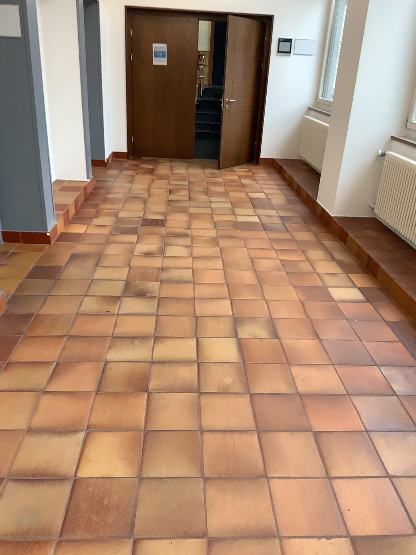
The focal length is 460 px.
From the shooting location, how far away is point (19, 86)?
3.51 meters

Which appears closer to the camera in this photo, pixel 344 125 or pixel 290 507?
pixel 290 507

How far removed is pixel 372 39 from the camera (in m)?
4.08

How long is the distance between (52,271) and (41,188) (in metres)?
0.82

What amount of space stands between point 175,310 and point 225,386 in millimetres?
819

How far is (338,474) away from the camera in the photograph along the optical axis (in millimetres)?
1851

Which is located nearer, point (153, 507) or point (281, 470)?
point (153, 507)

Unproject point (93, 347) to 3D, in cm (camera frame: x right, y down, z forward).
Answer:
(-63, 42, 257)

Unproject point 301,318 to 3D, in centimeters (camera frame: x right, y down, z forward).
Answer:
(61, 31, 301)

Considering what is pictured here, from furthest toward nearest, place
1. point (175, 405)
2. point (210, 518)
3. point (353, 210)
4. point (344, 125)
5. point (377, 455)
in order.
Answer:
point (353, 210), point (344, 125), point (175, 405), point (377, 455), point (210, 518)

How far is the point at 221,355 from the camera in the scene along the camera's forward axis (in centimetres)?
257

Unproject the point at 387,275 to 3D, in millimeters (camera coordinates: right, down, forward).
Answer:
(1377, 30, 3516)

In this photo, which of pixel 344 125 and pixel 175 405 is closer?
pixel 175 405

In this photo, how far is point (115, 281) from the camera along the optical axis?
334 centimetres

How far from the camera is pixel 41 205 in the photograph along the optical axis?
3.88 m

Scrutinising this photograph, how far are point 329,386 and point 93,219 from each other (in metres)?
3.05

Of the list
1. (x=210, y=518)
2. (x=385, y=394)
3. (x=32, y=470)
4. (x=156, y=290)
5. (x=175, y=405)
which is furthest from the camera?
(x=156, y=290)

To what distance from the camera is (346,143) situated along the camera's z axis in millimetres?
4449

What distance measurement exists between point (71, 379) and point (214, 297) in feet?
4.04

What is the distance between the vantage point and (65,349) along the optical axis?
2541 mm

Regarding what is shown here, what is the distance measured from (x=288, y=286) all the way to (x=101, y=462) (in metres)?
2.01

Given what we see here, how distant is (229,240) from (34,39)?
2.23m

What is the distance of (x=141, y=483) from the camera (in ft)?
5.76
